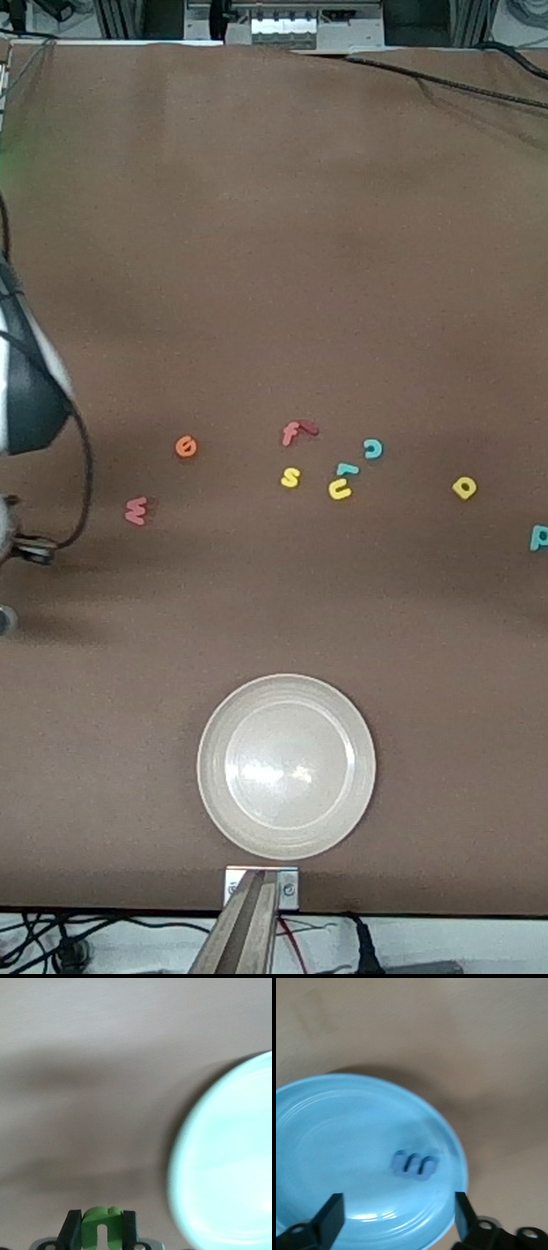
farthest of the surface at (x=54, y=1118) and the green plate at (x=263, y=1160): green plate at (x=263, y=1160)
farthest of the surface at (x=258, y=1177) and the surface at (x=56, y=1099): surface at (x=258, y=1177)
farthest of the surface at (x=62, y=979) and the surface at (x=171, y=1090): surface at (x=171, y=1090)
